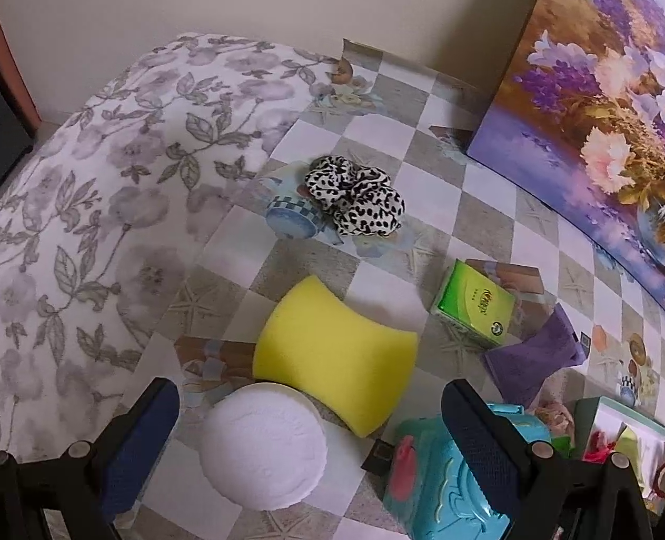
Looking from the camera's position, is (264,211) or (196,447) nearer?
(196,447)

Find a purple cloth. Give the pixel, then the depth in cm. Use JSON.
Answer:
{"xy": [534, 355], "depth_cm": 21.8}

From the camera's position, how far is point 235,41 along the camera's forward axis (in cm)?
38.4

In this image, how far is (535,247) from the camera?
294mm

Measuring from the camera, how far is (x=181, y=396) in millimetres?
198

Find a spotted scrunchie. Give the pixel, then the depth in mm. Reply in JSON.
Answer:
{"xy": [354, 194], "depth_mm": 248}

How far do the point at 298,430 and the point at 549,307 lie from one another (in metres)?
0.28

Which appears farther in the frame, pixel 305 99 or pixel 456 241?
pixel 305 99

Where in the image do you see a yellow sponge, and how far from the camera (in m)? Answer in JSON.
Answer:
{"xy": [336, 345], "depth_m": 0.198}

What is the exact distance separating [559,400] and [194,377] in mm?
320

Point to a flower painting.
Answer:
[626, 112]

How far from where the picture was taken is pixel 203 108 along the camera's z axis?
314 millimetres

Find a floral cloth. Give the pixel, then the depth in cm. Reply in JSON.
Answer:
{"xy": [71, 218], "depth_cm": 24.0}

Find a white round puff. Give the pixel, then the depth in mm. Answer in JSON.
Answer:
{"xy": [264, 450], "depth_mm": 106}

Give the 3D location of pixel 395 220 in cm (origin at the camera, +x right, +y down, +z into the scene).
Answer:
(4.8, -3.8, 24.4)

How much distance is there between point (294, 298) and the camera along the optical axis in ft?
0.67

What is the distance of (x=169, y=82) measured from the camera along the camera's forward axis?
13.06 inches

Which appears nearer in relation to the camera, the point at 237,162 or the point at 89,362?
the point at 89,362

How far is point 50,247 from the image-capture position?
0.23m

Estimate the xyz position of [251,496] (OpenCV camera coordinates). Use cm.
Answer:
(-2.9, 8.5, 9.8)

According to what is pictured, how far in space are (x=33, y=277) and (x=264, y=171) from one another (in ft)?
0.83

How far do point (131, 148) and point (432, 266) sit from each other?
1.061 ft

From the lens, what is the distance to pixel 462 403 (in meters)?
0.10
